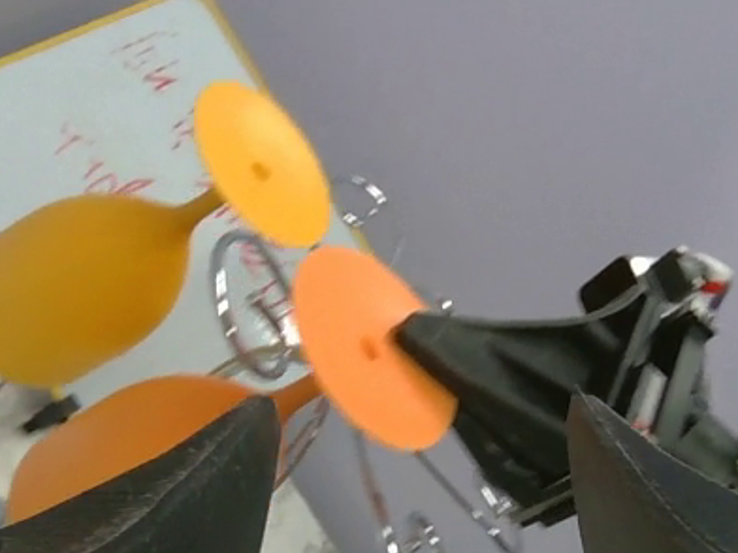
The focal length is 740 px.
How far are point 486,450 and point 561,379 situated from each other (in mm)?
39

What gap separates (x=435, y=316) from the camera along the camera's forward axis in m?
0.267

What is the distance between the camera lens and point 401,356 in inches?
10.18

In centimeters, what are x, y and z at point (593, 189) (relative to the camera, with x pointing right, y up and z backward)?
(22.4, 8.7, -71.9)

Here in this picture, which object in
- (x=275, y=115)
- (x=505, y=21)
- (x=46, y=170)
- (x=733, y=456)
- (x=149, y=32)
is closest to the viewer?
(x=733, y=456)

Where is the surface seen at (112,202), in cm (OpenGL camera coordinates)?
(-11.5, 3.3, -35.1)

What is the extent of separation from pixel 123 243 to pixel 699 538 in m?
0.310

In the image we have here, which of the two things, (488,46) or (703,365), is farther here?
(488,46)

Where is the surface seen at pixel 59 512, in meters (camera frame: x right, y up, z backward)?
(-0.037, -0.029, -0.093)

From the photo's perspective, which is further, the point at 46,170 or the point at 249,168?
the point at 46,170

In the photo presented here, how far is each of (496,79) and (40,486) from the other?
57.9 cm

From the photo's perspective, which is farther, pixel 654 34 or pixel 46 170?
pixel 654 34

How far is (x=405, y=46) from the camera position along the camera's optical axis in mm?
755

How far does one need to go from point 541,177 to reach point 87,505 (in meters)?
0.686

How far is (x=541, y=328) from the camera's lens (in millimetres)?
284

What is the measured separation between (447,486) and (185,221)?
1.851 feet

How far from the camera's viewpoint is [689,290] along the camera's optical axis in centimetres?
33.7

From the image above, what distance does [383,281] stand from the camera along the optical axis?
0.889 ft

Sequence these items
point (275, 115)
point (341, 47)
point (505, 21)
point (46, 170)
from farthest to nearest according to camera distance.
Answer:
point (341, 47) > point (505, 21) > point (46, 170) > point (275, 115)

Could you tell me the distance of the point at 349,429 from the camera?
2.776 feet

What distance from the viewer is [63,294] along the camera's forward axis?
0.348 metres

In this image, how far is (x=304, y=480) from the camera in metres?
0.858

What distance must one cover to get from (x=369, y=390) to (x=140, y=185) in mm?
452
